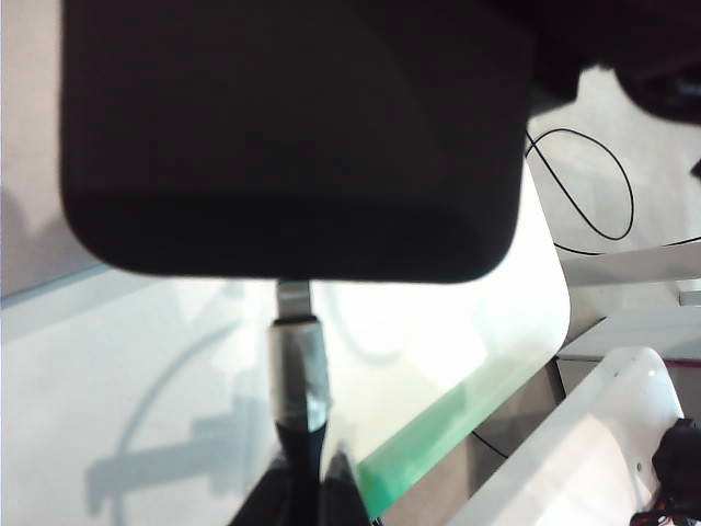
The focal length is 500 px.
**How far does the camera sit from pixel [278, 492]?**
3.2 in

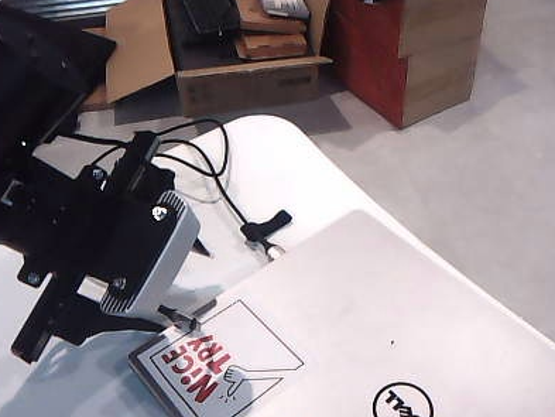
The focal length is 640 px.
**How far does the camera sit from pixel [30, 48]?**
14.8 in

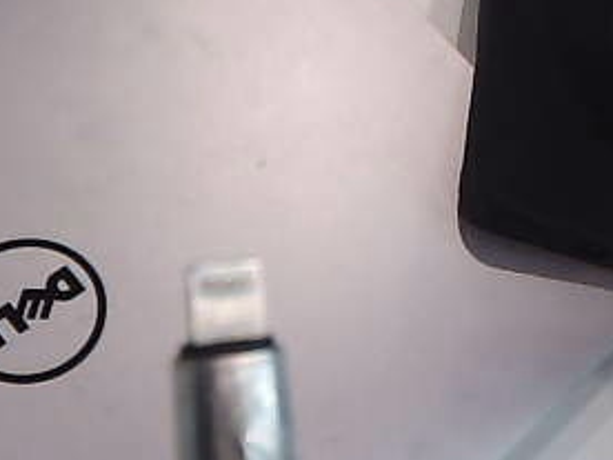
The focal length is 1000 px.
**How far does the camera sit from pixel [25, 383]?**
10.3 in

